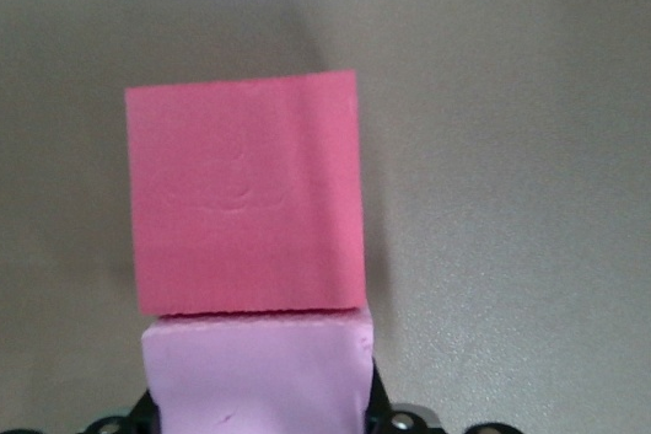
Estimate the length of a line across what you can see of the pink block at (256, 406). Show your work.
Real size ≈ 5.6 cm
Opposite edges: (160, 412), (368, 401)
Apparent size = √((368 - 160)² + (412 - 401)²) = 208 px
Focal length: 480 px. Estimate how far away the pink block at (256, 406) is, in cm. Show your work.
Depth = focal length · real size / apparent size = 480 · 5.6 / 208 = 12.9 cm
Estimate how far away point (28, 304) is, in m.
0.19
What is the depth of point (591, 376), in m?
0.17
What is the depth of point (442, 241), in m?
0.18
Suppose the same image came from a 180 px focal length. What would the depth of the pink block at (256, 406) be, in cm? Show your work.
Depth = focal length · real size / apparent size = 180 · 5.6 / 208 = 4.8 cm
